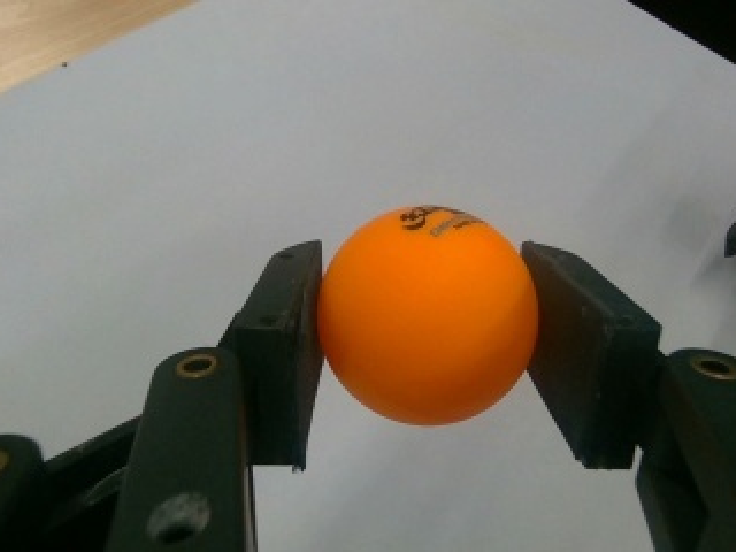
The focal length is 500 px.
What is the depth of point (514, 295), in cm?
8.7
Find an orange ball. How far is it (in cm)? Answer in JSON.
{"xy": [428, 313], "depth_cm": 8.2}
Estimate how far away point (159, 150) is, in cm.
27.2
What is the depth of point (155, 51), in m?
0.31
